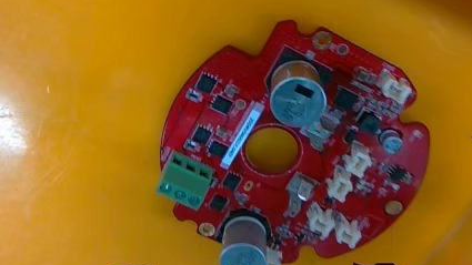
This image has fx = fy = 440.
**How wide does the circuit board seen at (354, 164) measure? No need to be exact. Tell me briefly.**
The span of the circuit board seen at (354, 164) from edge to edge is 4 inches.

